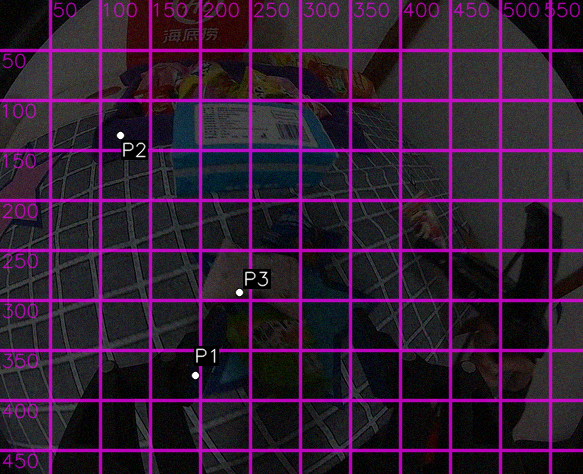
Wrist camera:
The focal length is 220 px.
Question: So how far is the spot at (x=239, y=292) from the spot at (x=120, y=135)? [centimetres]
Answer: 21.4 centimetres

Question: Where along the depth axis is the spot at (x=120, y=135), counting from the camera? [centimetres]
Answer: 16.7 centimetres

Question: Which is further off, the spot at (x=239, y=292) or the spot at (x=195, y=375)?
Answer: the spot at (x=239, y=292)

